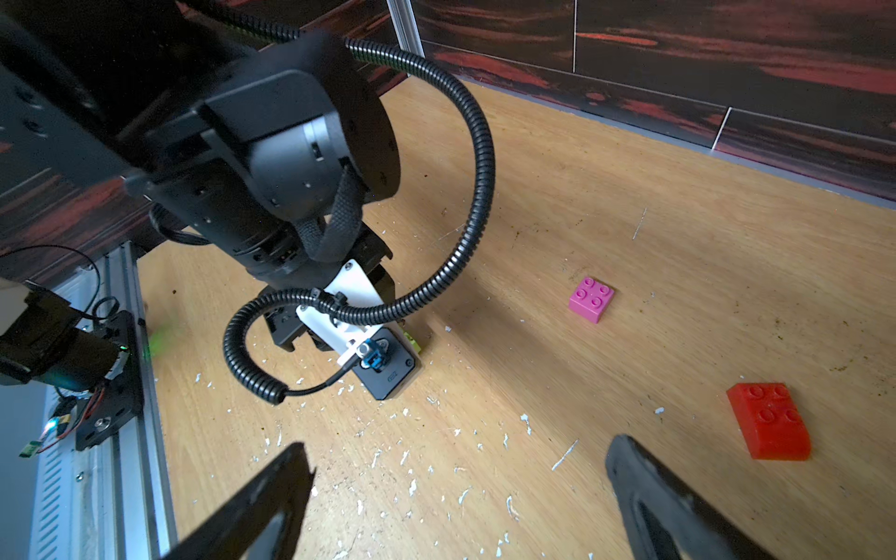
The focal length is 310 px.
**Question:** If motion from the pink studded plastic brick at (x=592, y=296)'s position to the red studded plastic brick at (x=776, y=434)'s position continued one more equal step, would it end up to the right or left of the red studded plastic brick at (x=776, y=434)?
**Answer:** Right

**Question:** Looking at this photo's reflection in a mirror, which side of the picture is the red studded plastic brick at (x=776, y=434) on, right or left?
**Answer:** Left

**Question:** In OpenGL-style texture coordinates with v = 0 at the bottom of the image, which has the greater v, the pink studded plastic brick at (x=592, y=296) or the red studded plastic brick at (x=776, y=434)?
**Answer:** The pink studded plastic brick

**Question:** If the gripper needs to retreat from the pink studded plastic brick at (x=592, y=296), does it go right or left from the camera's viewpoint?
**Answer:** Left

